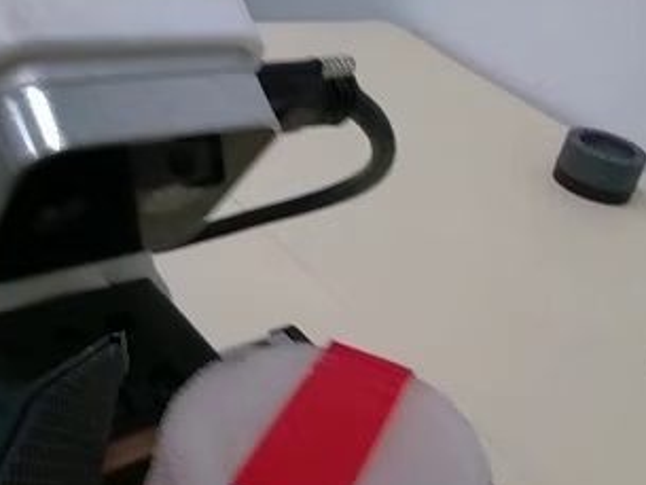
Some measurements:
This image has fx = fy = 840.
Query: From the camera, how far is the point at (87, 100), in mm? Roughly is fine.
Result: 111
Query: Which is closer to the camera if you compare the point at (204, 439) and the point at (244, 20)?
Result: point at (204, 439)
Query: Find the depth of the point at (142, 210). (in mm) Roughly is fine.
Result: 135
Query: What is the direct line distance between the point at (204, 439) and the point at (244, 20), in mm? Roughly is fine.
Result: 65
